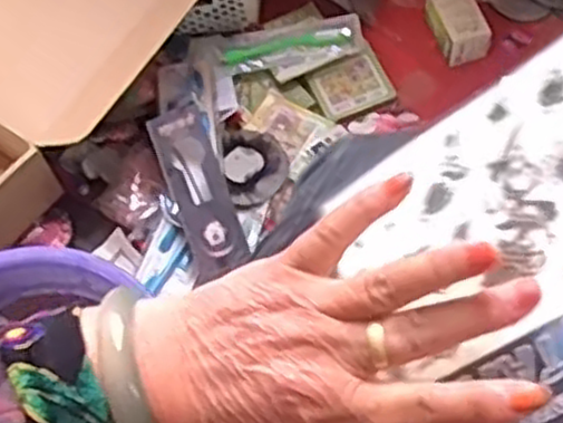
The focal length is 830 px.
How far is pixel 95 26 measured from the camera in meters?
1.040

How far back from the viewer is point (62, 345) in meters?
0.323

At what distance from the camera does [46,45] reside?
1.041 metres

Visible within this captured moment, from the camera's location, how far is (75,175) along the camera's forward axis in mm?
950

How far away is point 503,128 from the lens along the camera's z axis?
1.162ft

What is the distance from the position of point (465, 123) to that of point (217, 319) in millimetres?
144

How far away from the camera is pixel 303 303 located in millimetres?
318

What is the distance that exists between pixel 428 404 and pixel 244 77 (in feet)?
2.451

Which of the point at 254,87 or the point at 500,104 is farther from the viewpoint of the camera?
the point at 254,87

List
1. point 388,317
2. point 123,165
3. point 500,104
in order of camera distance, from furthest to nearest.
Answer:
point 123,165 > point 500,104 > point 388,317

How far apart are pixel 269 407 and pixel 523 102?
16.9 cm

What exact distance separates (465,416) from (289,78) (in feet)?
2.472

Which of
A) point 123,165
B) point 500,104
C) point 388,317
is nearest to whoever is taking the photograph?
point 388,317

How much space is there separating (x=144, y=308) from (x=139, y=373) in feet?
0.101

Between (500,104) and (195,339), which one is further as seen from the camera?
(500,104)

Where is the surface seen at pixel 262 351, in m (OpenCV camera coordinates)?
(-0.007, 0.053, 0.312)

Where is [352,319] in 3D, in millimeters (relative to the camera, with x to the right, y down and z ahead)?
(27, 41, 308)

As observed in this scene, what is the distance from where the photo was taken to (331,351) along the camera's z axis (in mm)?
306

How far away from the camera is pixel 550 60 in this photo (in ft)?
1.141

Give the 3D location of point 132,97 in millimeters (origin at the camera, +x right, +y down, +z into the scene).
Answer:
(-170, -131, 970)

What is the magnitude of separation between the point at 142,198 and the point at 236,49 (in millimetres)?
223

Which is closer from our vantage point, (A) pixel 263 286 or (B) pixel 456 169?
(A) pixel 263 286

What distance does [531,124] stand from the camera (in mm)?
345
